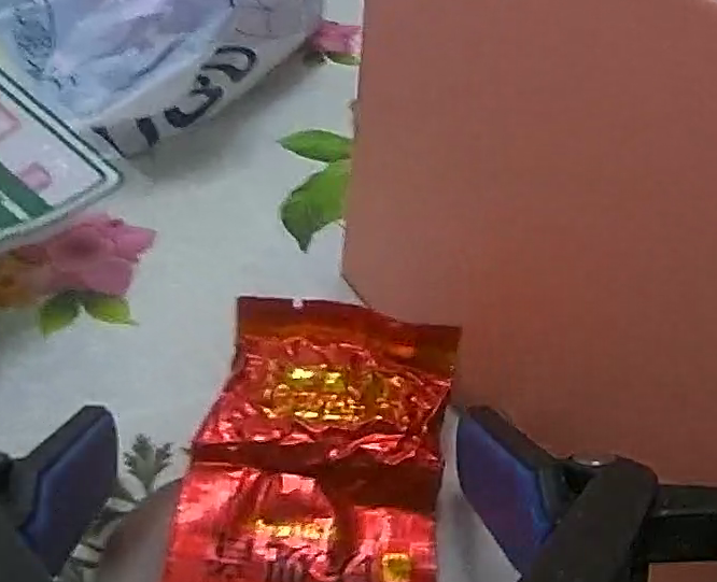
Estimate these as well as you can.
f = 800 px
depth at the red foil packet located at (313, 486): 0.158 m
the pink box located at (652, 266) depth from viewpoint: 0.121 m
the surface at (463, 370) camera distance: 0.179 m
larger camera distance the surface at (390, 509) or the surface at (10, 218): the surface at (10, 218)
